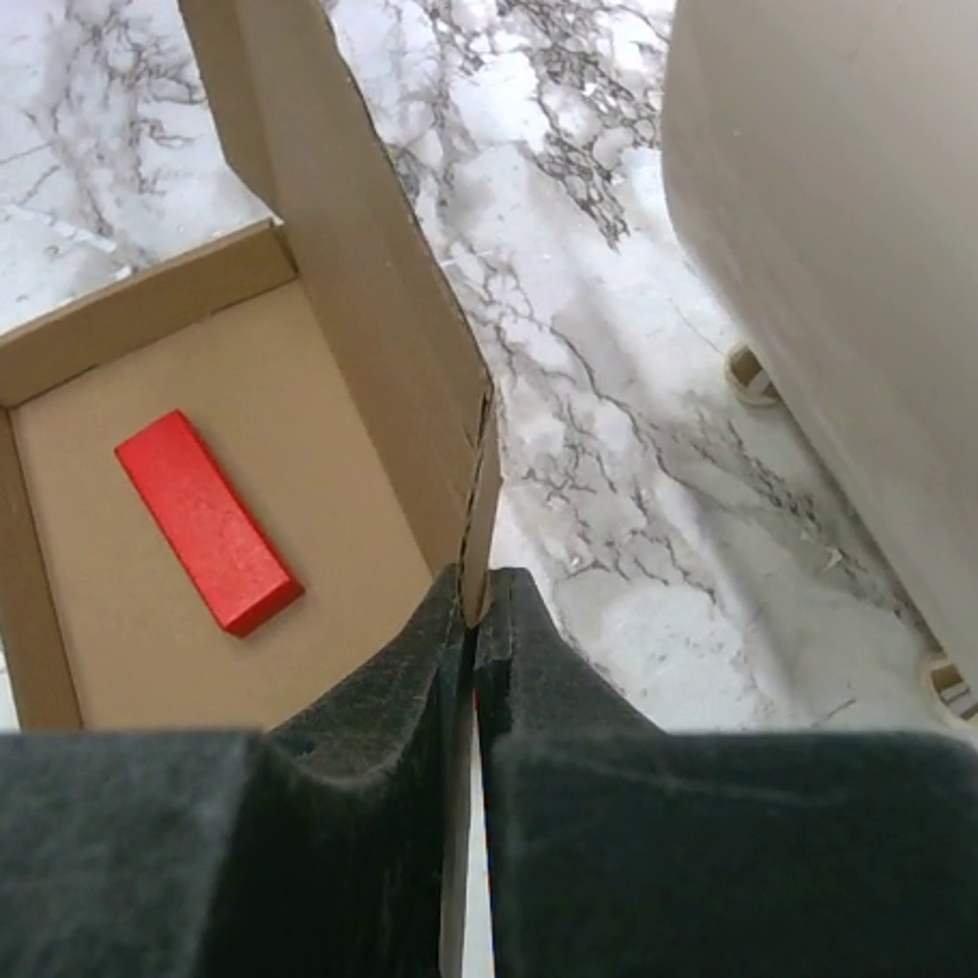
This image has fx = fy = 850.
Is the left half of the image free of the part of the box near column 310, row 338?
=> no
If the camera were level and pointing due south, would the box near column 310, row 338 be toward the east or west?
=> east
